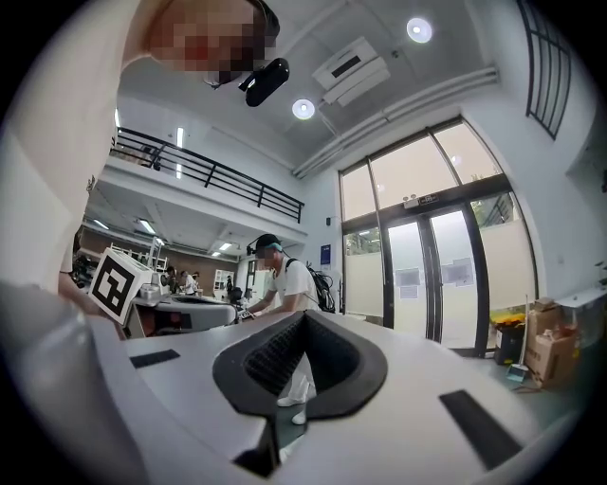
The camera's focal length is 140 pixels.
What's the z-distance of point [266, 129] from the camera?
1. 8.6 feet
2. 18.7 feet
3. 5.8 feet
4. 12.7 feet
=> 4.
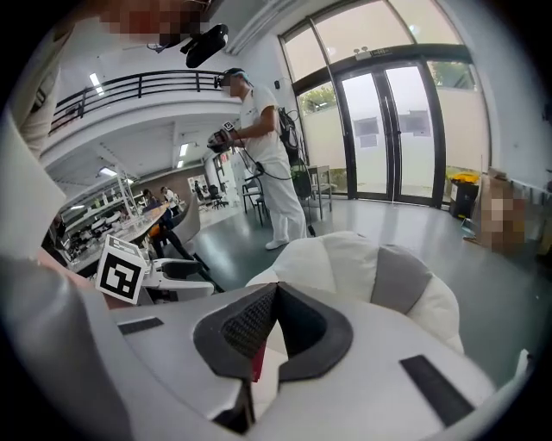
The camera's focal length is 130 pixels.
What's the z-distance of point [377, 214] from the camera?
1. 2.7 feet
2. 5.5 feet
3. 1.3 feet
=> 2.
